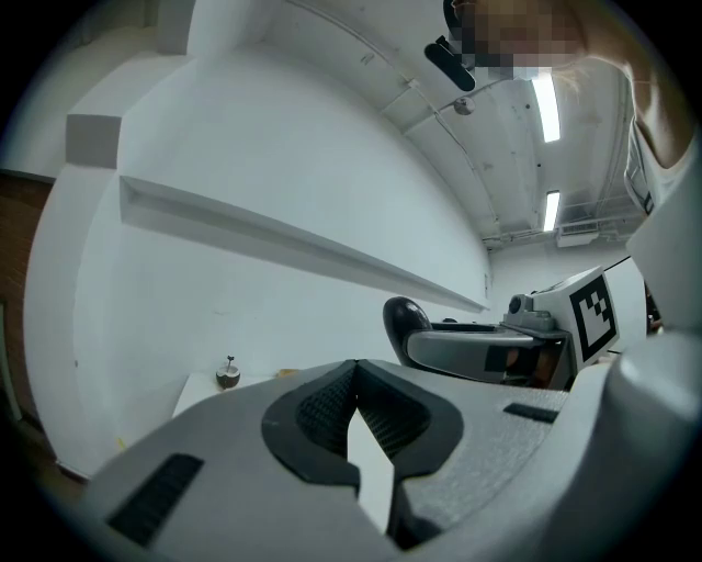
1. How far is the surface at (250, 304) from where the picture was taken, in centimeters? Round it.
72 centimeters.
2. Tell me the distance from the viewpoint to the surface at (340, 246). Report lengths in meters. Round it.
0.93 meters.
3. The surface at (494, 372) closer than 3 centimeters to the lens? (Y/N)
N.
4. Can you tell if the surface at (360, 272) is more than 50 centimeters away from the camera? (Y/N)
Y.
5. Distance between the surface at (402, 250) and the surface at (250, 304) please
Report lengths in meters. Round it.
1.06 meters.
